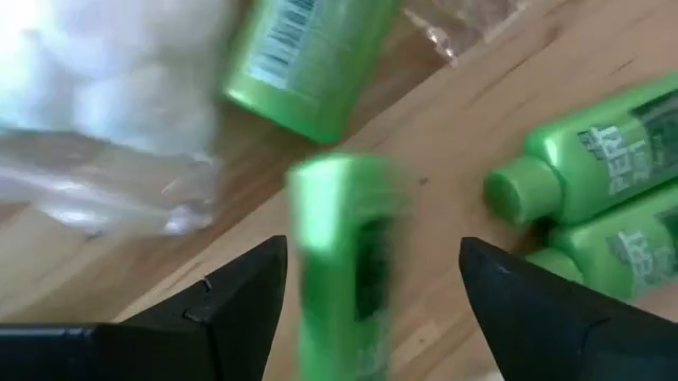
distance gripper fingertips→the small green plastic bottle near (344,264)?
The fingertips are 1.5cm from the small green plastic bottle near (344,264).
